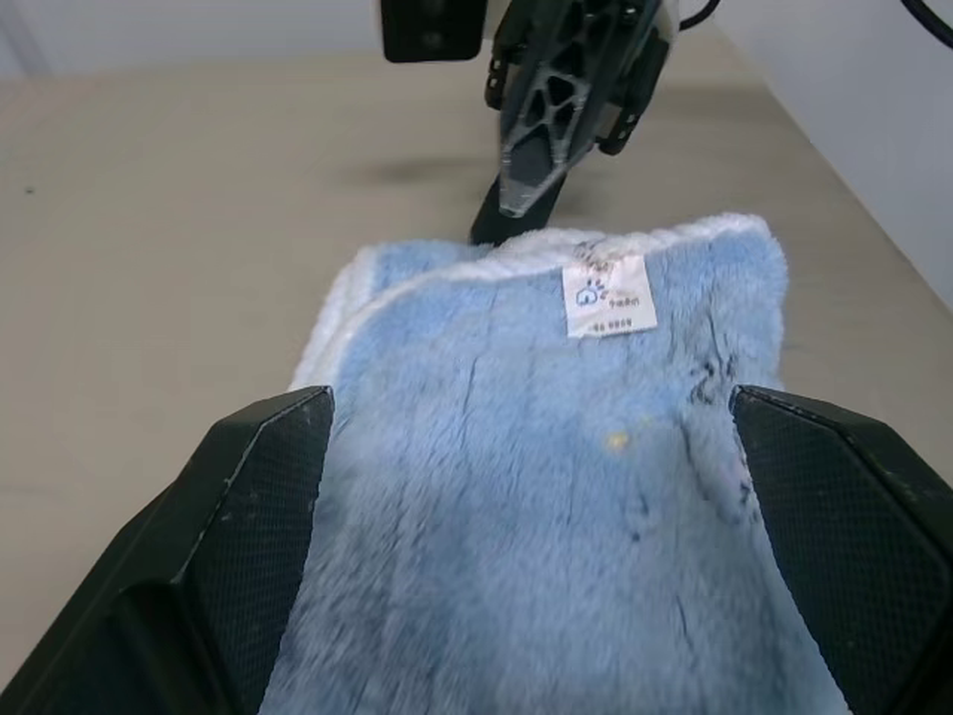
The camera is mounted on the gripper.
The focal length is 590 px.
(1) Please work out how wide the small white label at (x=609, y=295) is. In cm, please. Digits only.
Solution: 2.2
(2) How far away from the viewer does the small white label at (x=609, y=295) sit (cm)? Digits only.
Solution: 15.0
